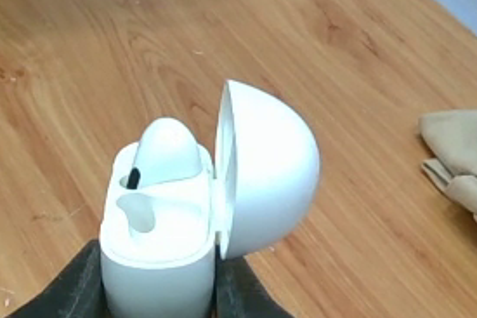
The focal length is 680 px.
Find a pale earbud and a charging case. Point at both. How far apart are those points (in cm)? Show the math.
Pale earbud: at (169, 157), depth ≈ 13.2 cm
Charging case: at (165, 231), depth ≈ 11.8 cm
Gap across the image ≈ 1.3 cm
Depth gap = 13.2 - 11.8 = 1.4 cm
Distance = √(gap across the image² + depth gap²) = √(1.3² + 1.4²) = 1.9 cm
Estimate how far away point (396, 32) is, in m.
0.579
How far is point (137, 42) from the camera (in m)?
0.463
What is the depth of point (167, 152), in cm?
13.3
